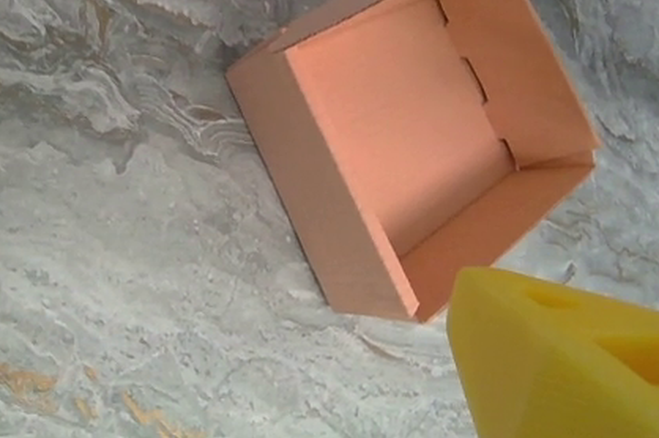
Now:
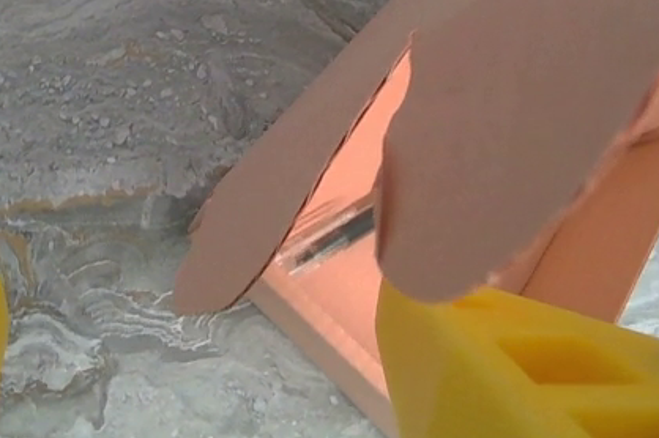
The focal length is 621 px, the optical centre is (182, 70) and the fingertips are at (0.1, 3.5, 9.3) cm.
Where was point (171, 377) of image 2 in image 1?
[181, 165]
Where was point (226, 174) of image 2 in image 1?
[265, 43]
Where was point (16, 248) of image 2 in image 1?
[101, 16]
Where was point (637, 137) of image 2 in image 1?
[531, 161]
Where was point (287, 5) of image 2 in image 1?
out of view
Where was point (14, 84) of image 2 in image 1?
out of view
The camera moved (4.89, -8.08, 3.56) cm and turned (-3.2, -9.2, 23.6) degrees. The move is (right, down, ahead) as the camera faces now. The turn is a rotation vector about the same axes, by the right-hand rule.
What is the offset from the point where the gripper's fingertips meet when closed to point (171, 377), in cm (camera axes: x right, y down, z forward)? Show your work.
Same point in image 1: (181, 165)
Lens distortion: small
Without the rotation = (181, 165) rotated by (3.2, 9.2, -23.6) degrees = (310, 104)
Parallax in y = 104 − 377 = -273 px
Pixels from centre = 104 − 70 = 34 px
Depth = (focal length × move down − pixels from centre × move ahead) / parallax = (621 × (-8.08) − 34 × 3.56) / (-273) = (-5017.68 − 121.04) / (-273) = -5138.72 / (-273) = 18.8 cm
Right of the camera = (x − centre x) × depth / focal length = (171 − 182) × 18.8 / 621 = -0.3 cm
Down from the camera = (y − centre y) × depth / focal length = (377 − 70) × 18.8 / 621 = 9.3 cm
From the fingertips = (right, down, depth) − fingertips = (-0.3, 9.3, 18.8) − (0.1, 3.5, 9.3) = (-0.4, 5.8, 9.5) cm
If I closed now, would that point be between the fingertips? no
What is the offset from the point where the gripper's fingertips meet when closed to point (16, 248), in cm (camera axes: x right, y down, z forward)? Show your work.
Same point in image 1: (101, 16)
Lens distortion: small
Without the rotation = (101, 16) rotated by (3.2, 9.2, -23.6) degrees = (176, -1)
Parallax in y = -1 − 248 = -249 px
Pixels from centre = -1 − 70 = -71 px
Depth = (focal length × move down − pixels from centre × move ahead) / parallax = (621 × (-8.08) − (-71) × 3.56) / (-249) = (-5017.68 − (-252.76)) / (-249) = -4764.92 / (-249) = 19.1 cm
Right of the camera = (x − centre x) × depth / focal length = (16 − 182) × 19.1 / 621 = -5.1 cm
Down from the camera = (y − centre y) × depth / focal length = (248 − 70) × 19.1 / 621 = 5.5 cm
From the fingertips = (right, down, depth) − fingertips = (-5.1, 5.5, 19.1) − (0.1, 3.5, 9.3) = (-5.2, 2.0, 9.8) cm
If I closed now, would that point be between the fingertips? no
